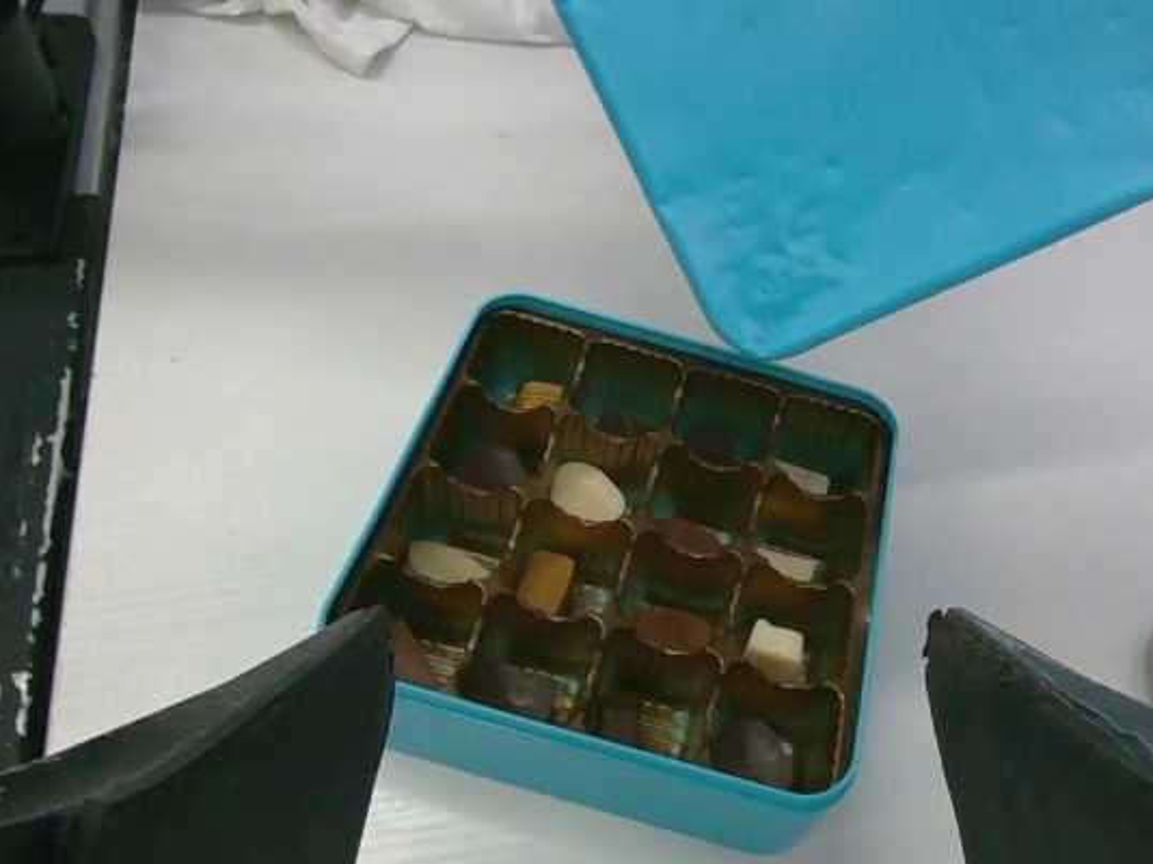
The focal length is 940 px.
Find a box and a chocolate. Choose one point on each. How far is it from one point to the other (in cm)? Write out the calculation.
Box: at (642, 703), depth ≈ 34.4 cm
Chocolate: at (750, 754), depth ≈ 32.7 cm
Difference across the image ≈ 4.1 cm
Depth difference = 34.4 - 32.7 = 1.7 cm
Total distance = √(difference across the image² + depth difference²) = √(4.1² + 1.7²) = 4.4 cm
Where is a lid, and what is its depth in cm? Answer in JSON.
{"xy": [871, 145], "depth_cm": 25.6}
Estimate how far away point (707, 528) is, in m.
0.393
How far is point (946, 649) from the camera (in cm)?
13.9
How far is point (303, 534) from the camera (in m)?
0.379
